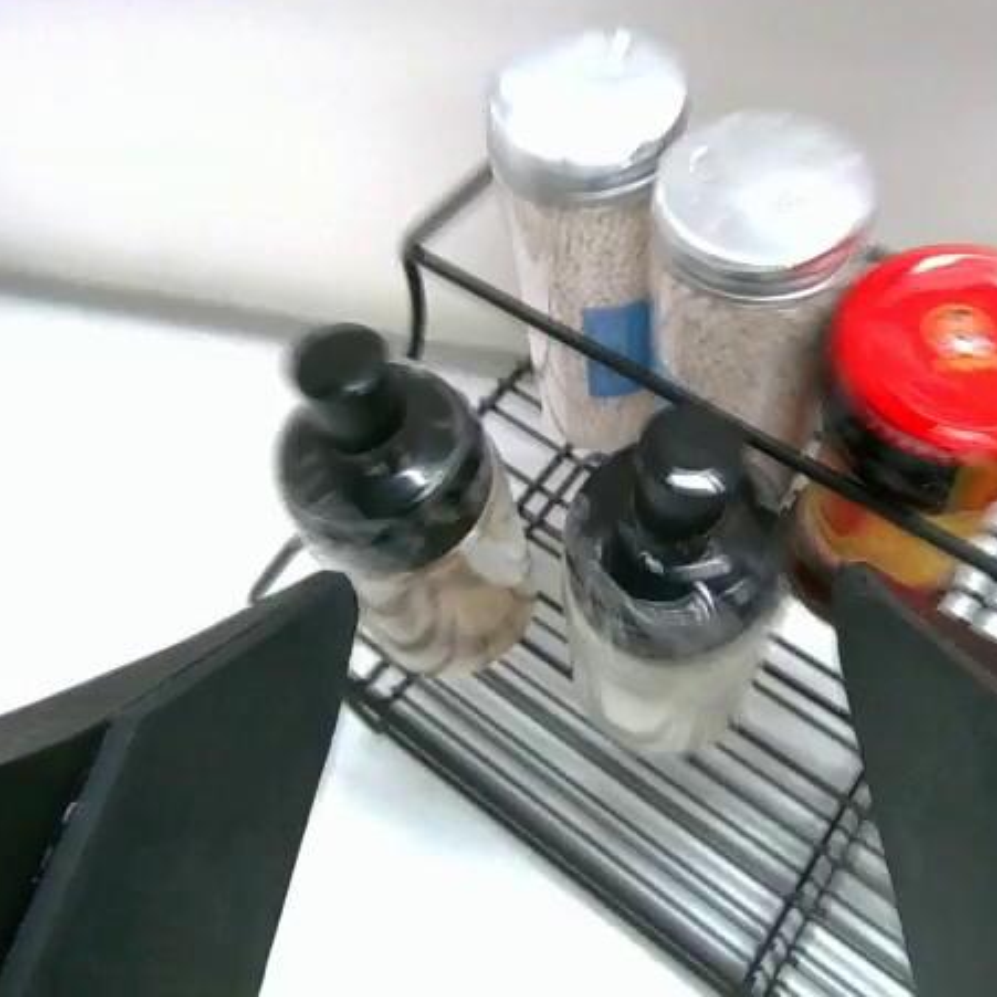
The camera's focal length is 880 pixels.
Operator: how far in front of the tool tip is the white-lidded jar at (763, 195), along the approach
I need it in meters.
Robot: 0.116 meters.
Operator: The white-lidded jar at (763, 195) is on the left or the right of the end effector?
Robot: Right.
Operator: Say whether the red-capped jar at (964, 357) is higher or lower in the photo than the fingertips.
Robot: Higher.
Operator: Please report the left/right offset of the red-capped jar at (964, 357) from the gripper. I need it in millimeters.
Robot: 89 millimeters right.
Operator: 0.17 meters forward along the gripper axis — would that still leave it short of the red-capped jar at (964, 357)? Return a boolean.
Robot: False
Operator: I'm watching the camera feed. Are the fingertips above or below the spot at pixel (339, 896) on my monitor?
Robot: Above.
